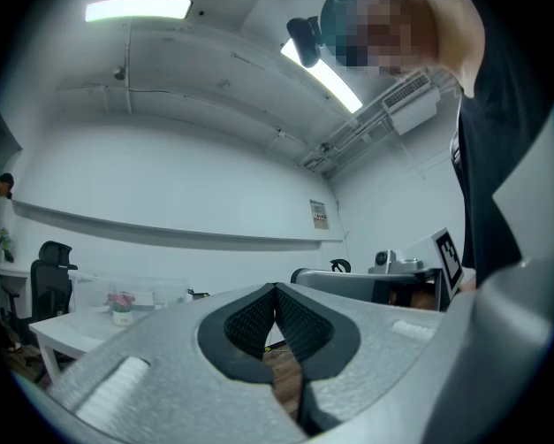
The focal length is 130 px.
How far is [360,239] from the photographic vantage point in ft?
7.267

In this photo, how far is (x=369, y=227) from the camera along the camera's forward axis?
2.105m

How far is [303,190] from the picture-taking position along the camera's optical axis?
7.573 ft

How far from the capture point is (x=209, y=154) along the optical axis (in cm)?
154.2

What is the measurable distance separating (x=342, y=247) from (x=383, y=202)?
3.734ft

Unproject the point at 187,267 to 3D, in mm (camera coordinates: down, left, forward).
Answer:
(472, 910, 1192)

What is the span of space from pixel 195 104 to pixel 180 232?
169.9 centimetres

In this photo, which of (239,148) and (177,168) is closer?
(177,168)

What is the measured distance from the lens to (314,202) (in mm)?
2371

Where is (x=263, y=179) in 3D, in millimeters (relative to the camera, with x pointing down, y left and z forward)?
(-612, 194, 1889)

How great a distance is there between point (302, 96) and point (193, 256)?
8.329 feet

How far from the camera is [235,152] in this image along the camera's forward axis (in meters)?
1.776

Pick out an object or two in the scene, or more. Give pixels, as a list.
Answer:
- pink flowers [119,301]
- table [63,328]

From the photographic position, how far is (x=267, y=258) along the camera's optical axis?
1.711 m

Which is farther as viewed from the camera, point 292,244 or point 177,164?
point 292,244

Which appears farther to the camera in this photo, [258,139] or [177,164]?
[258,139]

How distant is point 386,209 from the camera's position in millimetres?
1878

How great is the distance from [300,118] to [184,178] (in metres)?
1.953
